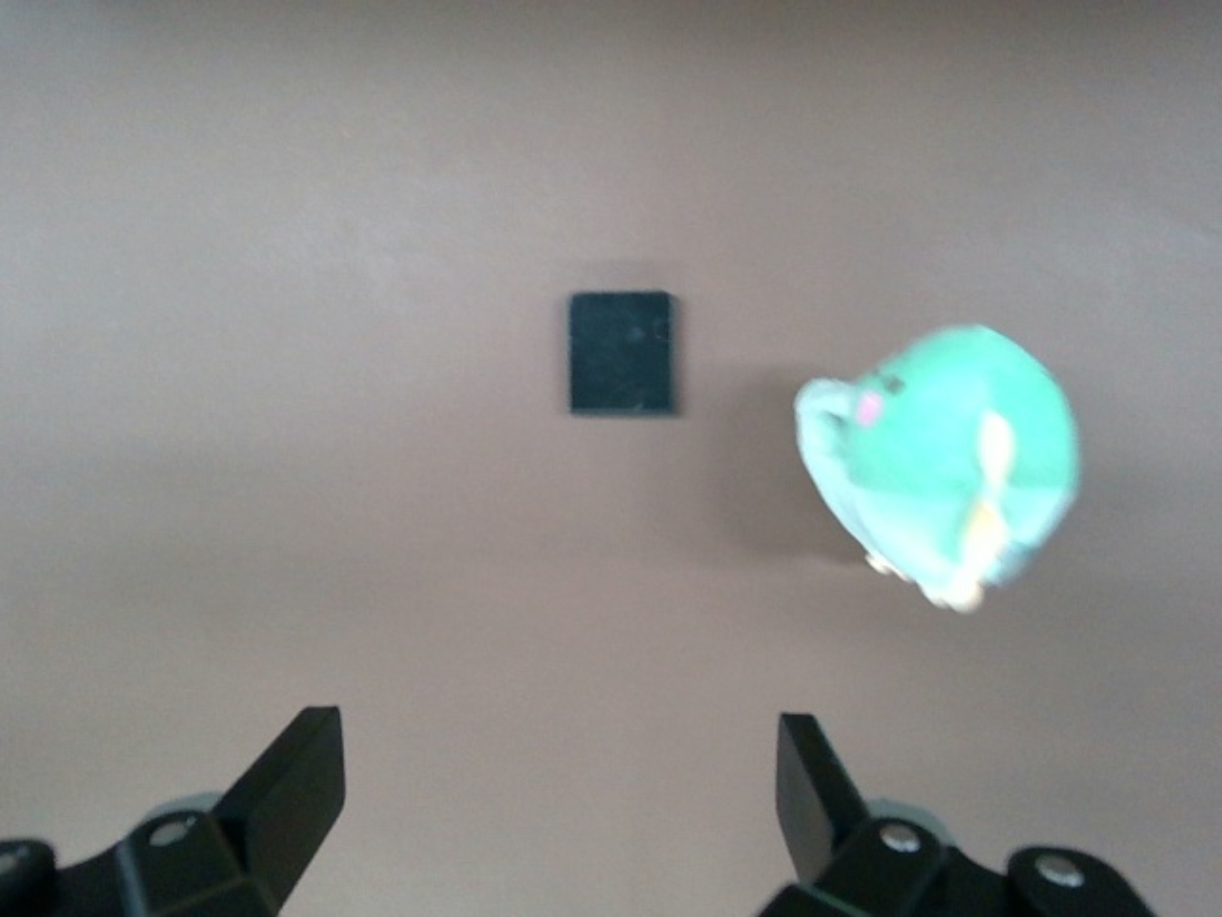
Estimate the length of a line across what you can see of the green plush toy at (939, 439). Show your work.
True size ≈ 11.2 cm
Edge pixels: (884, 361), (1027, 562)
Size in the image = √((1027 − 884)² + (562 − 361)²) = 247 px
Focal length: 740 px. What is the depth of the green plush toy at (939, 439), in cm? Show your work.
Depth = focal length × true size / size in the image = 740 × 11.2 / 247 = 33.6 cm
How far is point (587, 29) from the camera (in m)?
0.483
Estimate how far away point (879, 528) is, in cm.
36.2
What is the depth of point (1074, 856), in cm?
9.7
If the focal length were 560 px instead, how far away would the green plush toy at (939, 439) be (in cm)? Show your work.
Depth = focal length × true size / size in the image = 560 × 11.2 / 247 = 25.4 cm
